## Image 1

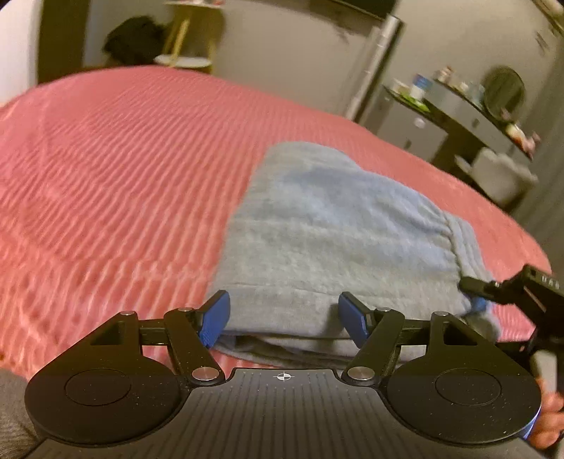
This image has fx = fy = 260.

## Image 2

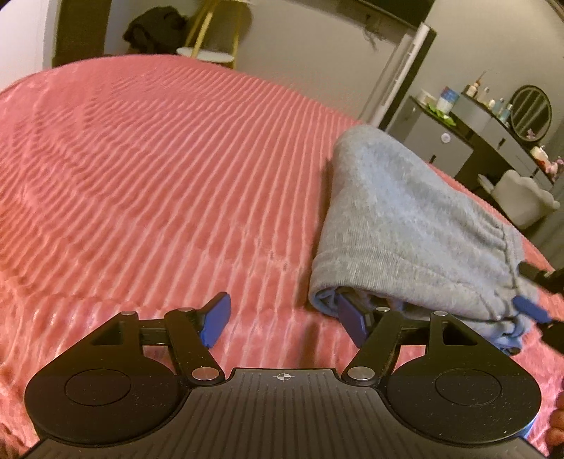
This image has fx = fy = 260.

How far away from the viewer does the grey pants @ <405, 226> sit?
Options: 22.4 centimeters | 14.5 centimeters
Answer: 22.4 centimeters
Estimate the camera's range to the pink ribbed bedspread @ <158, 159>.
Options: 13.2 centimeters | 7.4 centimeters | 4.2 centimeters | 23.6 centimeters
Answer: 23.6 centimeters
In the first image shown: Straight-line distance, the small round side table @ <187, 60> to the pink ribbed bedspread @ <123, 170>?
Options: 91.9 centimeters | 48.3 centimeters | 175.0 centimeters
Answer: 175.0 centimeters
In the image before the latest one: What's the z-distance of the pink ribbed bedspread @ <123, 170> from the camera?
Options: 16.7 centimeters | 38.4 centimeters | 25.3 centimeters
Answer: 25.3 centimeters
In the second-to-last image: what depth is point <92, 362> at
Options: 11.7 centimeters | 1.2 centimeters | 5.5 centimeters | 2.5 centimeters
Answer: 5.5 centimeters
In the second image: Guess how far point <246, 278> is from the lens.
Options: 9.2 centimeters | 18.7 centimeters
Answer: 18.7 centimeters
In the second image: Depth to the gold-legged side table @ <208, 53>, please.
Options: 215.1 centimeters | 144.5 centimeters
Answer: 144.5 centimeters
